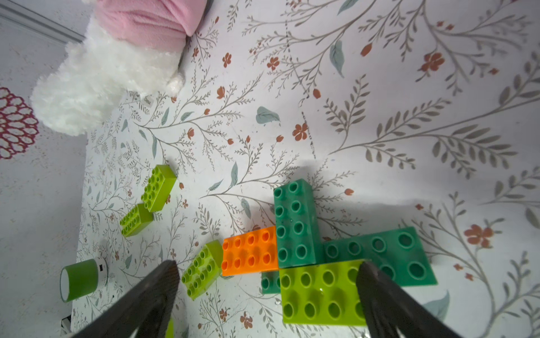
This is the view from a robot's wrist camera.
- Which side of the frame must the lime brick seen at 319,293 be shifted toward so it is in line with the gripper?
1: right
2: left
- 2: left
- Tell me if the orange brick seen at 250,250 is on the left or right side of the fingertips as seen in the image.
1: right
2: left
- 2: left
